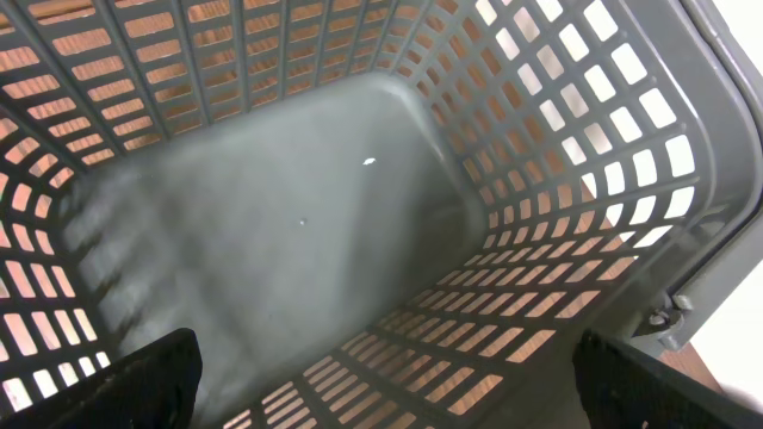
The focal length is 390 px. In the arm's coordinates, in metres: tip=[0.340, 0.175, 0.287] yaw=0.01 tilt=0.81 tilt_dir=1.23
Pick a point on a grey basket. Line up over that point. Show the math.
Grey basket: pixel (394, 179)
Where the gripper would land: (278, 336)
Error right in the picture ≈ 0.101 m
Error up in the picture ≈ 0.152 m
Picture right, in the arm's axes = (cos(yaw), sin(yaw)) = (cos(0.01), sin(0.01)) = (1.000, 0.010)
Picture up, in the arm's axes = (-sin(yaw), cos(yaw)) = (-0.010, 1.000)
Move = error right × picture right + error up × picture up = 0.101 × (1.000, 0.010) + 0.152 × (-0.010, 1.000) = (0.099, 0.153) m
Target = tip + move = (0.340, 0.175) + (0.099, 0.153) = (0.439, 0.328) m
Length of the move = √(0.099² + 0.153²) = 0.182 m
Lined up before the move (within 0.02 m)? 0.182 ≥ 0.02, so no
